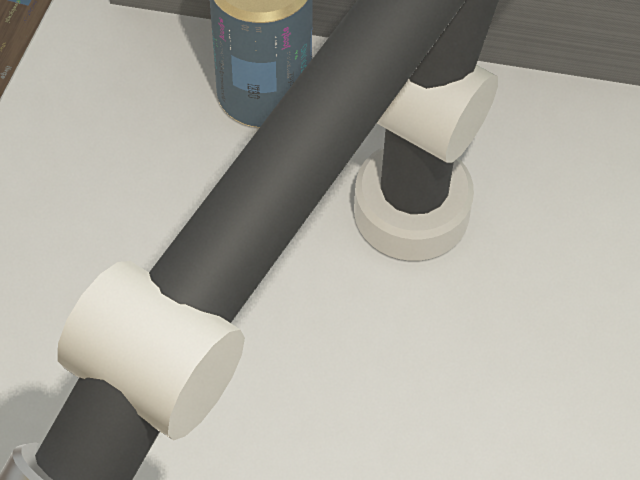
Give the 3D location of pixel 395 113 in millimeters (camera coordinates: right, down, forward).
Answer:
(44, -73, 873)

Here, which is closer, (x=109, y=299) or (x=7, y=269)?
(x=109, y=299)

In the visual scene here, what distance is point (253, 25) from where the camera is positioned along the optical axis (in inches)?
37.02

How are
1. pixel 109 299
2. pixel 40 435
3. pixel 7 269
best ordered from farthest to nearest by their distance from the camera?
pixel 7 269
pixel 40 435
pixel 109 299

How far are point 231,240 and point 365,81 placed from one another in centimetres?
10.7

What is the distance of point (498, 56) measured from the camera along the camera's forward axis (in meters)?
1.064

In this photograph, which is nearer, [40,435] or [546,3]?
[40,435]

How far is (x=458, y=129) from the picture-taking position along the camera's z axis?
0.866 m

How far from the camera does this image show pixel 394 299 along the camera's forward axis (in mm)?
972

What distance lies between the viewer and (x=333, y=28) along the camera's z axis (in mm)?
1071

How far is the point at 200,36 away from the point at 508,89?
223mm

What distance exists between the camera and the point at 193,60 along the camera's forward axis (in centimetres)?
106.9

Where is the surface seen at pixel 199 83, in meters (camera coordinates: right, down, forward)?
(-0.085, -0.110, 1.058)

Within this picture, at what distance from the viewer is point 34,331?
3.137 ft

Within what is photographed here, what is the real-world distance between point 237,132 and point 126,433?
1.293ft

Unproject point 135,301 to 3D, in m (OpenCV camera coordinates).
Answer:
(-0.083, 0.028, 0.675)

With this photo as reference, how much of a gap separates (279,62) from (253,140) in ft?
0.847

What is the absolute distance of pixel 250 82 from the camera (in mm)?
992

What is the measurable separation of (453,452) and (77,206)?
0.982ft

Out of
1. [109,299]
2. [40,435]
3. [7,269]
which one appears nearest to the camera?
[109,299]

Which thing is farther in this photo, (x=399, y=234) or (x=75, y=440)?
(x=399, y=234)

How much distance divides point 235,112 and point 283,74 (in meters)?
0.057

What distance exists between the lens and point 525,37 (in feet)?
3.416
